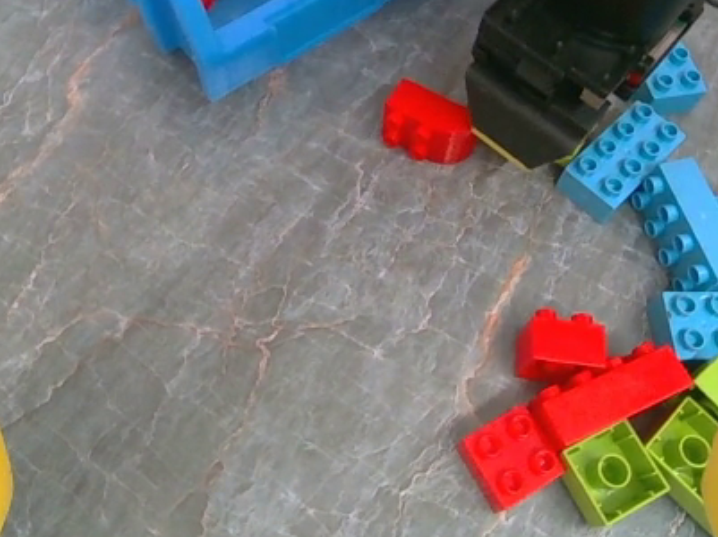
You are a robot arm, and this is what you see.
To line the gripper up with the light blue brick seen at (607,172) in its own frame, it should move 13 centimeters right and 7 centimeters down.
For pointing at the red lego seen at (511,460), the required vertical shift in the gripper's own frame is down.
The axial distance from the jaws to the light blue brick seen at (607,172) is 26 centimeters.
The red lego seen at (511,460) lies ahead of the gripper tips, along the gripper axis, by 14 centimeters.
